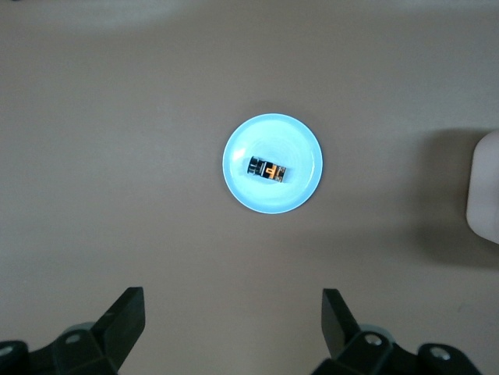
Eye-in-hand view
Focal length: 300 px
> I'm curious how wide the plate is. Give it in millimetres. Answer in JSON.
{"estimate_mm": 187}
> Roughly how far is the plate near [273, 196] from the switch near [267, 169] in the actual scene, in millimetres? Answer in JSON.
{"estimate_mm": 63}
> Find the depth of the switch. Give it in millimetres. Answer in JSON.
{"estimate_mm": 544}
